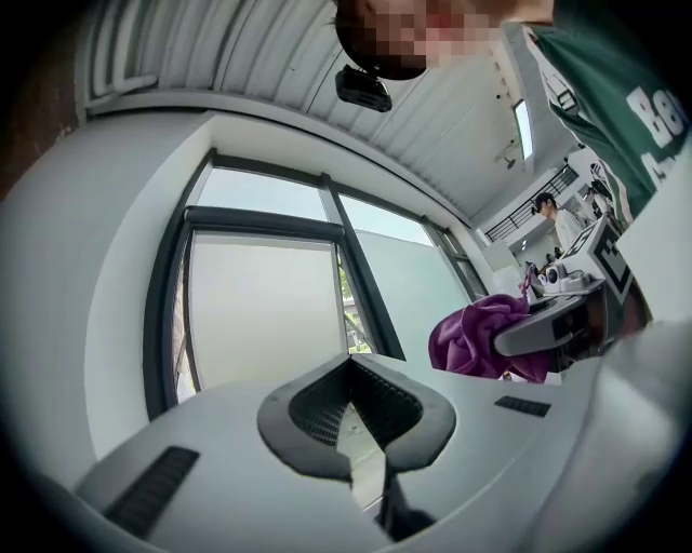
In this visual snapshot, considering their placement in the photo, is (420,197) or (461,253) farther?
(461,253)

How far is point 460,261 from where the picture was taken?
2317 millimetres

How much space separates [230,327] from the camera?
603 mm

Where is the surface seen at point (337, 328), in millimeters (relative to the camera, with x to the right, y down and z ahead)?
(-51, 303, 887)

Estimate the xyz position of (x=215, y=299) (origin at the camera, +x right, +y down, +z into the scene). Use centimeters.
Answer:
(-57.4, 10.9, 60.0)

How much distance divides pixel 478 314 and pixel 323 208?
4.082 feet

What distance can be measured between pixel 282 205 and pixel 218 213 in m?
0.48

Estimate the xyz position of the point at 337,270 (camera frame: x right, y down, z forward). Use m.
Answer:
(-0.055, -0.027, 0.988)

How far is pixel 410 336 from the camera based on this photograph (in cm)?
98.6

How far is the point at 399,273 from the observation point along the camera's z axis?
1247mm

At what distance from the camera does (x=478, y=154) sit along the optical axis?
67.22 inches

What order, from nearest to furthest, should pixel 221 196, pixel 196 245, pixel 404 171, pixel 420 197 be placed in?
1. pixel 196 245
2. pixel 221 196
3. pixel 404 171
4. pixel 420 197

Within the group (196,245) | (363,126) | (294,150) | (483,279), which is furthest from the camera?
(483,279)

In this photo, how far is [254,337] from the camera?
2.120ft

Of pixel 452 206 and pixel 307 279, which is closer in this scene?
pixel 307 279

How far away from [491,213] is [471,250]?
1495 mm

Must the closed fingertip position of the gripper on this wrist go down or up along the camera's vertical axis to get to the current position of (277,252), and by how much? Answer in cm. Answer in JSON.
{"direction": "up", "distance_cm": 17.5}

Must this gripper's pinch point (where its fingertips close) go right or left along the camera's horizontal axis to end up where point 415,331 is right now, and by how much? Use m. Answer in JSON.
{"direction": "right", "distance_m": 0.462}

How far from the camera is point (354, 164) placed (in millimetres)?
1289

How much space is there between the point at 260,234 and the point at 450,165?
102.15 inches

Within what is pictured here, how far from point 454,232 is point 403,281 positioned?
7.668ft

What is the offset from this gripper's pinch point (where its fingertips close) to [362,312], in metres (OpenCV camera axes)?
(0.070, 0.134, 0.683)

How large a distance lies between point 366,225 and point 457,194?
7.641 ft

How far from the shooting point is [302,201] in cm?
113.7

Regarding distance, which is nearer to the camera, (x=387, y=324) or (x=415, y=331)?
(x=387, y=324)

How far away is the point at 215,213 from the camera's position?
23.28 inches

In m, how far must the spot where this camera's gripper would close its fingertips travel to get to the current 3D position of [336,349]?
0.82
